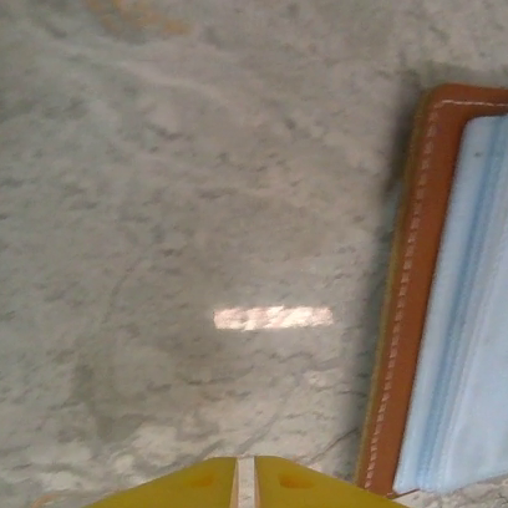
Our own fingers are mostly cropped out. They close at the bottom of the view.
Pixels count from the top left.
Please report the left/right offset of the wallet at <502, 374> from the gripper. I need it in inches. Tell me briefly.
Around 2.5 inches to the right.
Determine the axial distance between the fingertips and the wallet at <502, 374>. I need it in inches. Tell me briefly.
1.3 inches from the fingertips.
